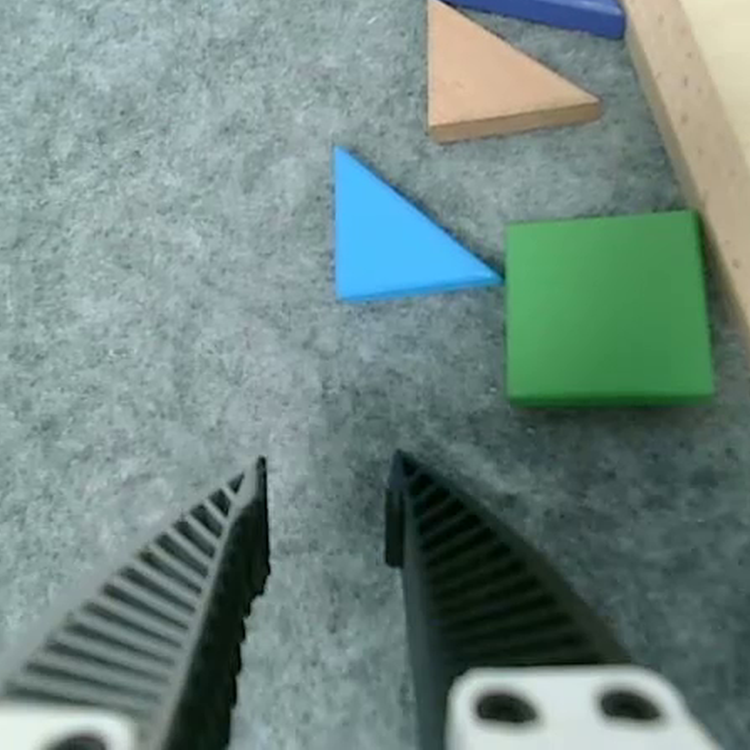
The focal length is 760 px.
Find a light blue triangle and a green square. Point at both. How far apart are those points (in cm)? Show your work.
Light blue triangle: at (391, 254), depth ≈ 14.4 cm
Green square: at (608, 329), depth ≈ 12.7 cm
Gap across the image ≈ 3.8 cm
Depth gap = 14.4 − 12.7 = 1.7 cm
Total distance = √(gap across the image² + depth gap²) = √(3.8² + 1.7²) = 4.2 cm
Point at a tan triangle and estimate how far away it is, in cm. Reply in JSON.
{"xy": [489, 88], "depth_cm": 14.8}
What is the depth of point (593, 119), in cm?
14.4
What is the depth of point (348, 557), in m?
0.14
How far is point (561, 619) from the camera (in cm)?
8.8
